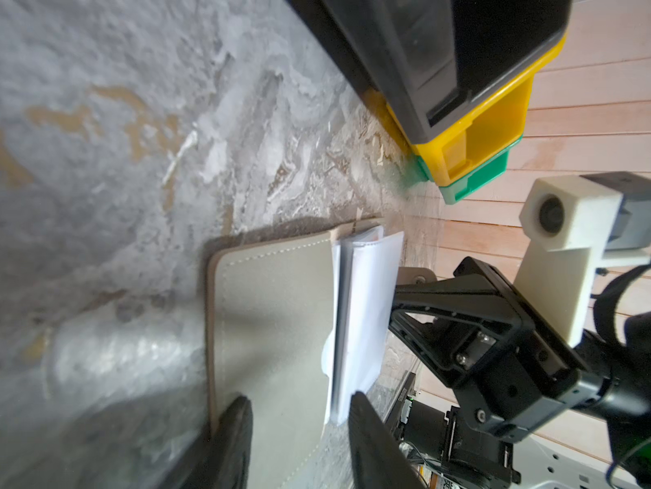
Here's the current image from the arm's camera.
(1) Figure out whether the spot at (64, 184) or the spot at (571, 283) is nearer the camera.
Solution: spot at (64, 184)
(2) Which is farther from the spot the photo was taken from, the spot at (293, 86) or the spot at (235, 461)?
Solution: spot at (293, 86)
(3) What is the distance between the spot at (64, 184) and the spot at (71, 288), measured point to point? I need it in cm. Leave out the unit.
Solution: 1.8
